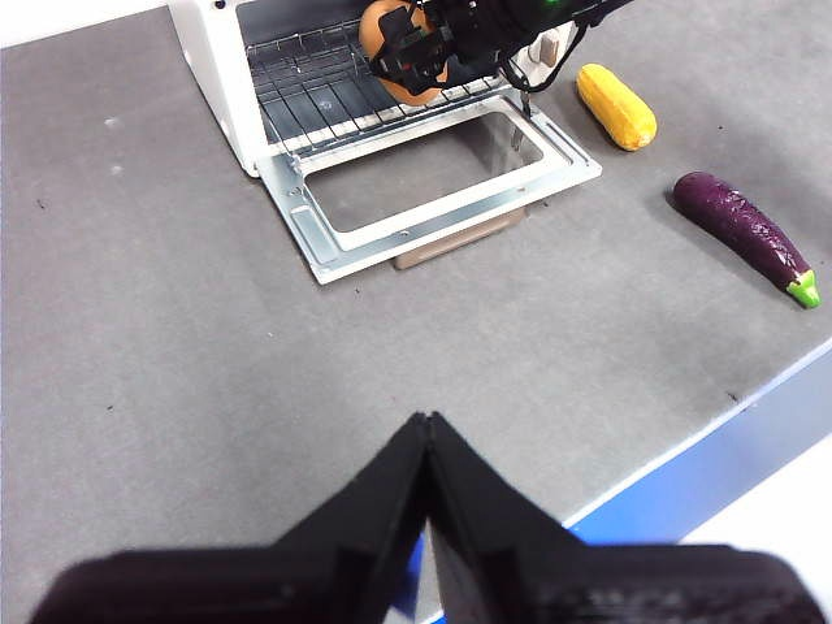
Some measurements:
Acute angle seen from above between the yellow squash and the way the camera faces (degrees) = 26
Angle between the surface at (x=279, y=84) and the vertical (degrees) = 87
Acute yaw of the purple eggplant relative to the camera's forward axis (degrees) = 34
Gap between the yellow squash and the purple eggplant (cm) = 5.7
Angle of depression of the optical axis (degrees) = 58
